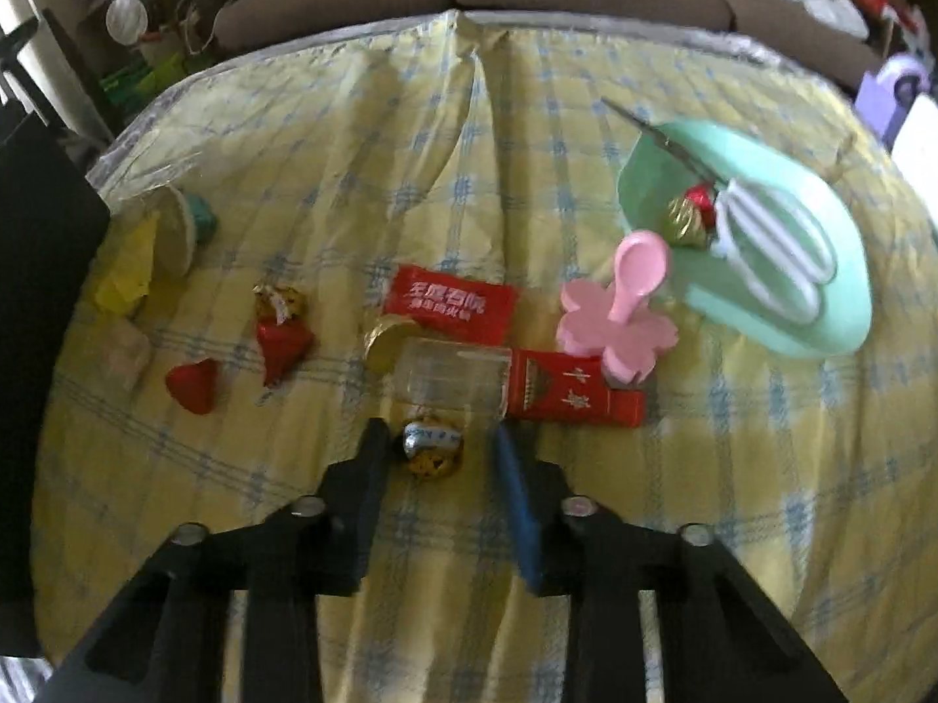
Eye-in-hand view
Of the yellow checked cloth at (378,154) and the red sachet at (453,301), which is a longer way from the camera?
The yellow checked cloth
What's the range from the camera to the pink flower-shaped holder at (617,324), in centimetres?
About 12.8 cm
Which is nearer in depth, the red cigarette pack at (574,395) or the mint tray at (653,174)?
The red cigarette pack
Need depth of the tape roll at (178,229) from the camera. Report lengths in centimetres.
About 17.4 cm
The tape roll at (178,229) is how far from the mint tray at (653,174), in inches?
About 9.2 in
